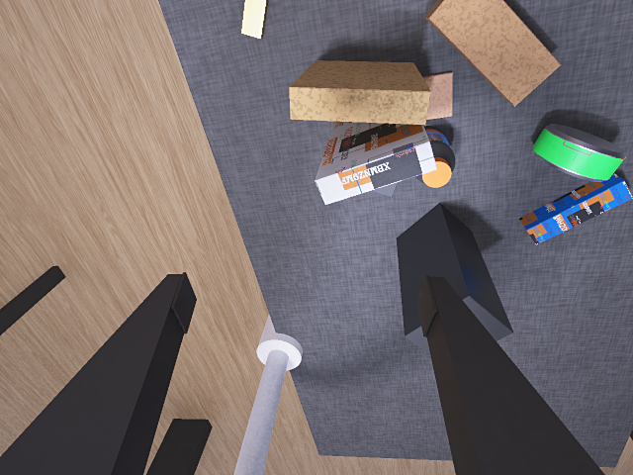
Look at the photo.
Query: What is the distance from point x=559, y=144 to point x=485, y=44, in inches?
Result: 5 inches.
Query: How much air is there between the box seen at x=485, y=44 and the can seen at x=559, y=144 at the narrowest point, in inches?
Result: 2 inches.
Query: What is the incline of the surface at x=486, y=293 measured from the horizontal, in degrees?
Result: 90°.
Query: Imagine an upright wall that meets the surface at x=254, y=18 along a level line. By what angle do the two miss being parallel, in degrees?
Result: 90°.
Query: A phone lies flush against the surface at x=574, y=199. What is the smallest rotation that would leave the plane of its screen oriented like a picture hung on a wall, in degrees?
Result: 1°.
